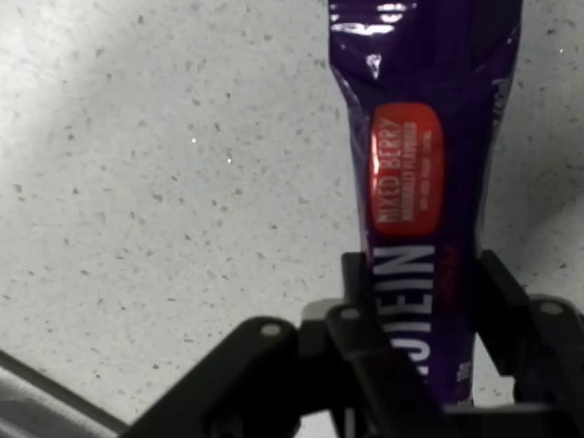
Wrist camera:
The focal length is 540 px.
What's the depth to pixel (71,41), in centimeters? 19.0
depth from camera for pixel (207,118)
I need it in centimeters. 20.0
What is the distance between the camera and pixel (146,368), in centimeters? 24.8
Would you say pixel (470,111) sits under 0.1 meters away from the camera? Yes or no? No.
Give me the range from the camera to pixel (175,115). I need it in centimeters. 19.9
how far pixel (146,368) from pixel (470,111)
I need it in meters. 0.186
